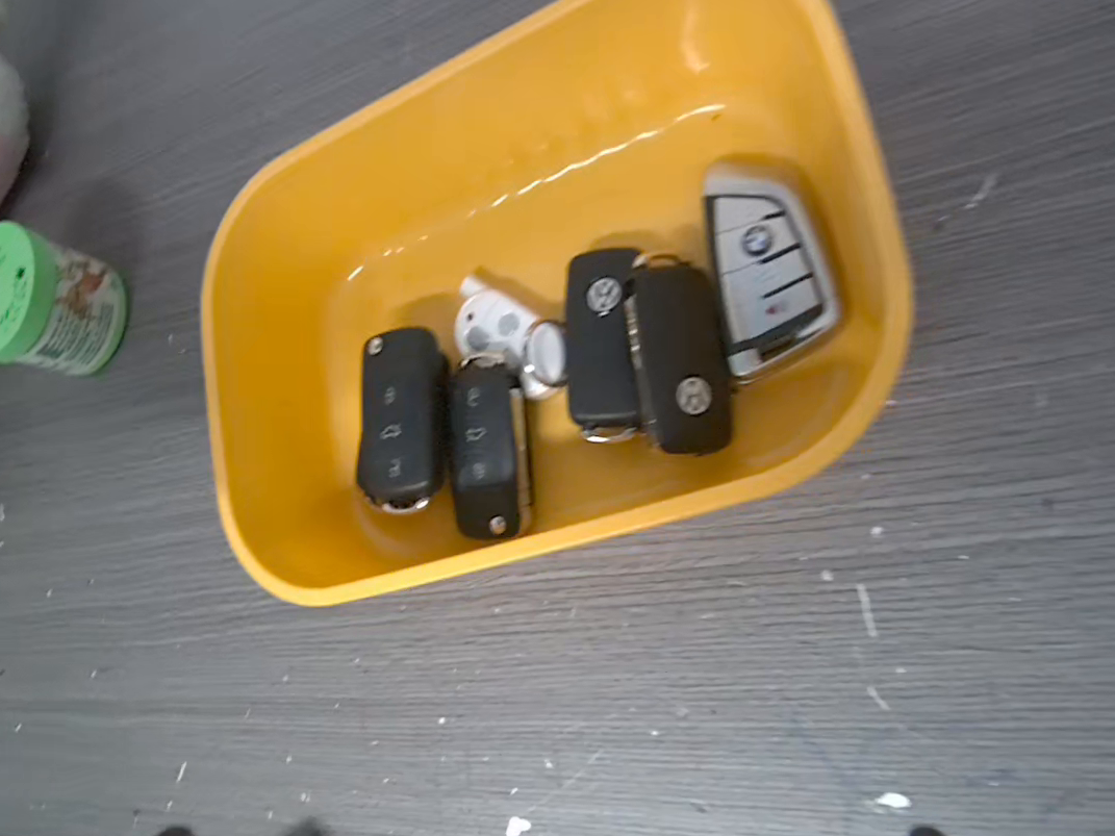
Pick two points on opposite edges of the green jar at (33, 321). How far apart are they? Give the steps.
Real size ≈ 6.3 cm
Edges: (13, 365), (67, 249)
Size in the image = √((67 - 13)² + (365 - 249)²) = 128 px
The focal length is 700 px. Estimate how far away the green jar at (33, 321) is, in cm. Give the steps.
Distance = focal length · real size / size in the image = 700 · 6.3 / 128 = 34.5 cm
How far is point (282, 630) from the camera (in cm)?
34.0
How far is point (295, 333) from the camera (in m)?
0.308
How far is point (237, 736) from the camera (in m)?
0.345
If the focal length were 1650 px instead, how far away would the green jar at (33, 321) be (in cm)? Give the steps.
Distance = focal length · real size / size in the image = 1650 · 6.3 / 128 = 81.2 cm
